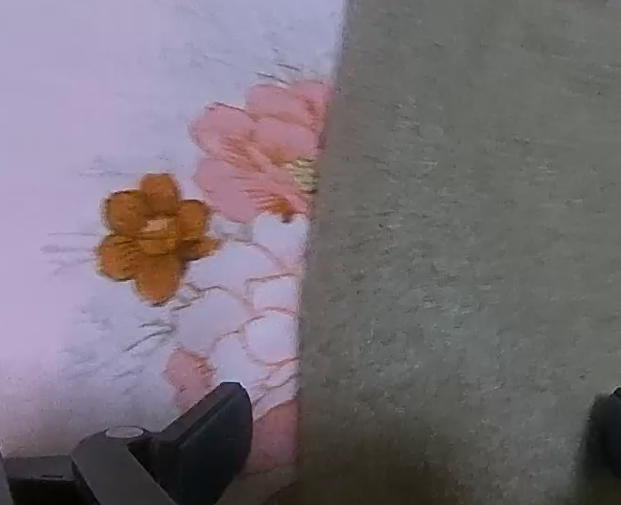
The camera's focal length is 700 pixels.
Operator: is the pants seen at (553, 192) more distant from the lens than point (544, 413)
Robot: yep
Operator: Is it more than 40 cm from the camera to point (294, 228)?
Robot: nope
